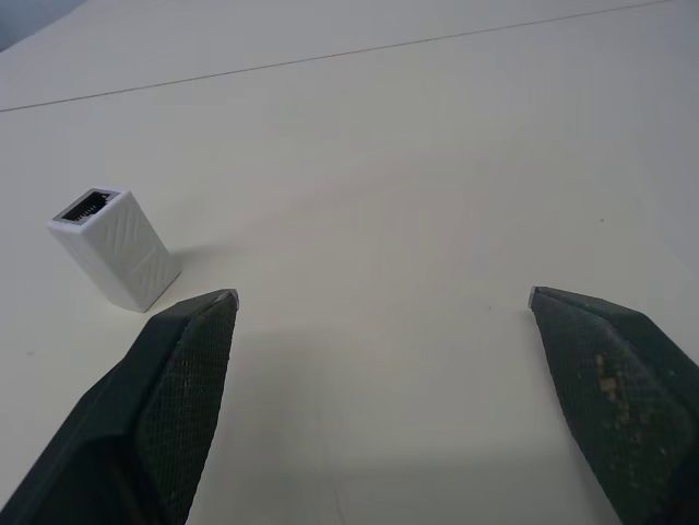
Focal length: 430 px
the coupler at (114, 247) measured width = 1.0 inches
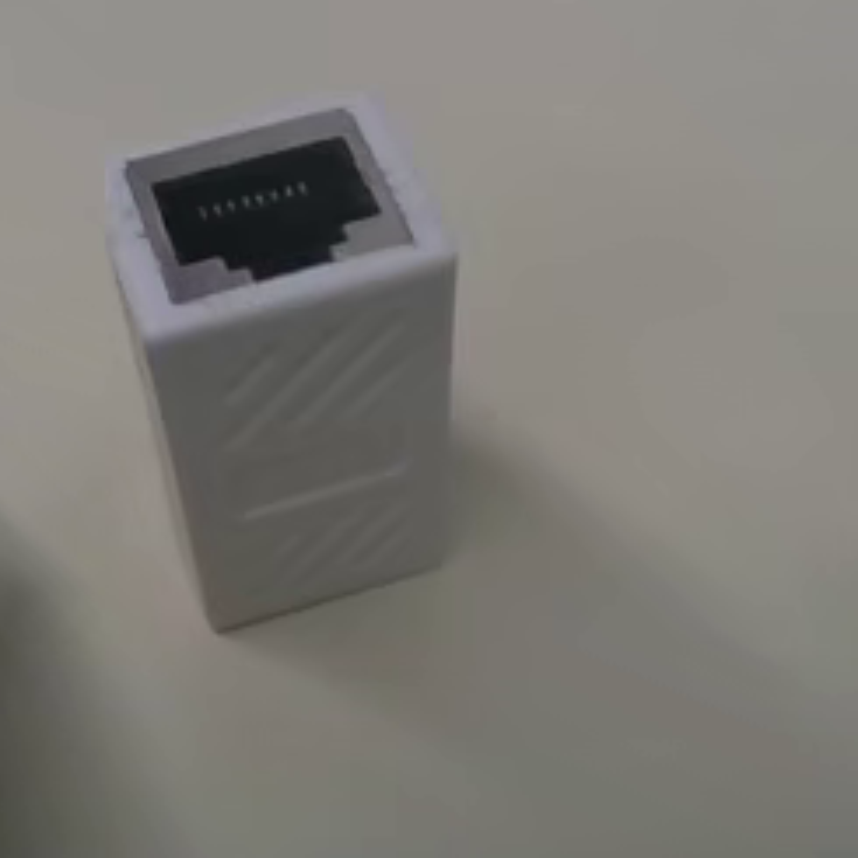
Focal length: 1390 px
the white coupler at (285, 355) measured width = 0.8 inches
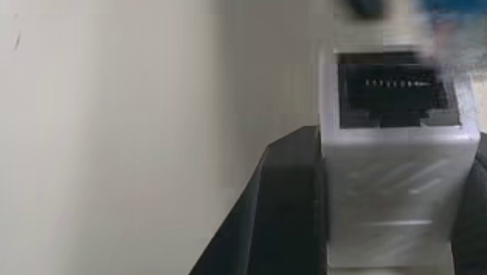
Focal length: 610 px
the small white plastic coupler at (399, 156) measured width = 0.8 inches
